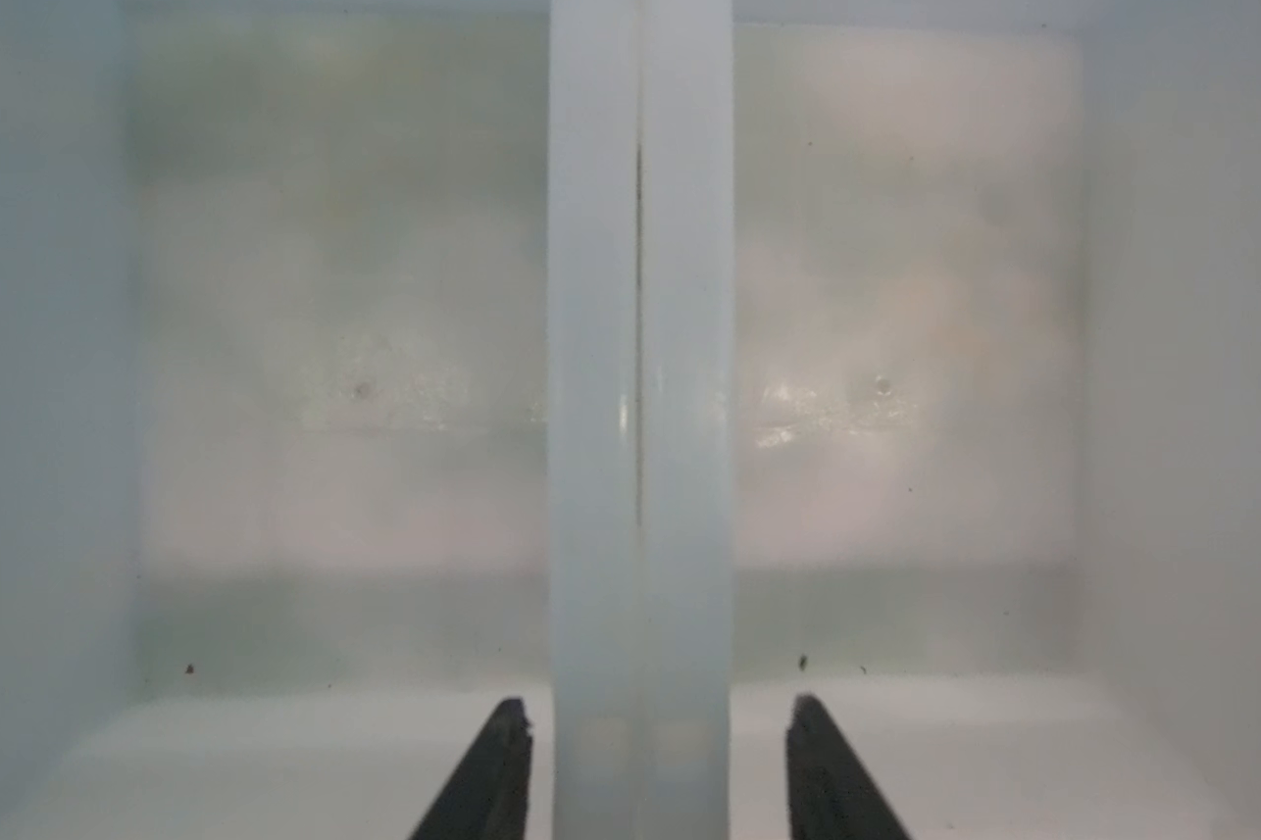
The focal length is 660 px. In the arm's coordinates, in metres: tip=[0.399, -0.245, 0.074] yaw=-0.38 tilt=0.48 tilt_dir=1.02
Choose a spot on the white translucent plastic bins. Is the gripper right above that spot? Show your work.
White translucent plastic bins: at (640, 320)
Where the gripper would land: (647, 735)
Gap right in the image: about -0.003 m
Gap up in the image: about 0.055 m
Image right, in the arm's axes = (cos(yaw), sin(yaw)) = (cos(-0.38), sin(-0.38)) = (0.929, -0.371)
Image up, in the arm's axes = (-sin(yaw), cos(yaw)) = (0.371, 0.929)
Move = gap right * image right + gap up * image up = -0.003 * (0.929, -0.371) + 0.055 * (0.371, 0.929) = (0.018, 0.052) m
Goal = tip + move = (0.399, -0.245) + (0.018, 0.052) = (0.417, -0.193) m
Length of the move = sqrt(0.018^2 + 0.052^2) = 0.055 m
Lined up (within 0.02 m)? 0.055 >= 0.02, so no
